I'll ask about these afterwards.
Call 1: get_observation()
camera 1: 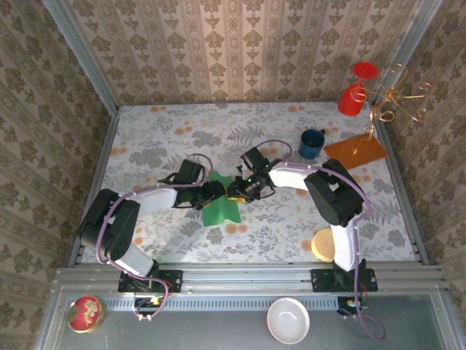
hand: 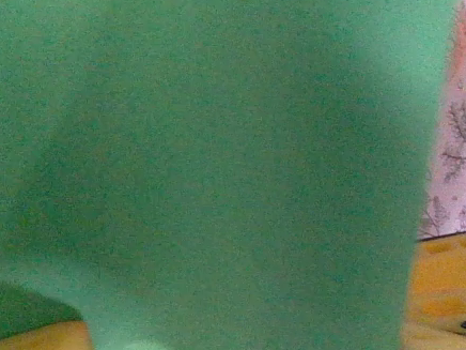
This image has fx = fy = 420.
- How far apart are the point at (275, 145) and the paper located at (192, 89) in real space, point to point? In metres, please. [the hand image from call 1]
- Around 0.020 m.
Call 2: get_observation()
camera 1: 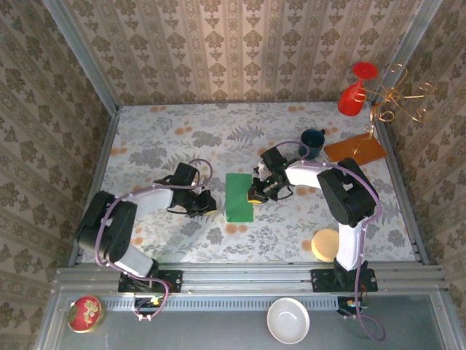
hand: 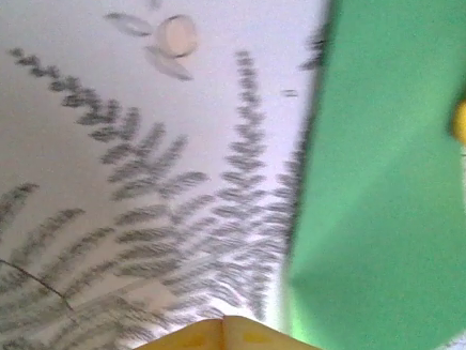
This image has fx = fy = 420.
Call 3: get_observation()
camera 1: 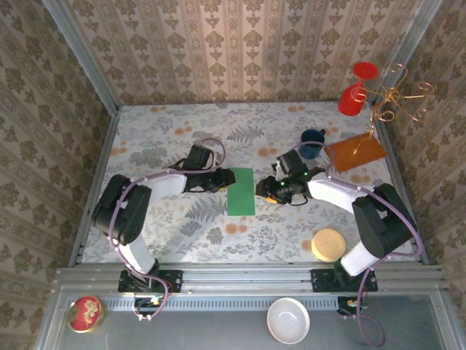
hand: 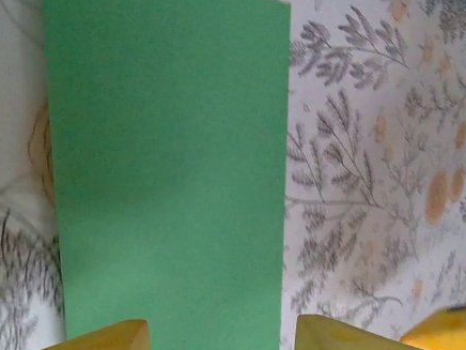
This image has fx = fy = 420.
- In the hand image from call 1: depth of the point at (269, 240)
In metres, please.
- 0.085 m or so.
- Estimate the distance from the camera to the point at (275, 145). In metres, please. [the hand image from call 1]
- About 0.084 m.
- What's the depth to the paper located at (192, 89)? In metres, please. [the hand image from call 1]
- 0.082 m from the camera.
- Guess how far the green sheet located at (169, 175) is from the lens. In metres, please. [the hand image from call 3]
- 0.131 m or so.
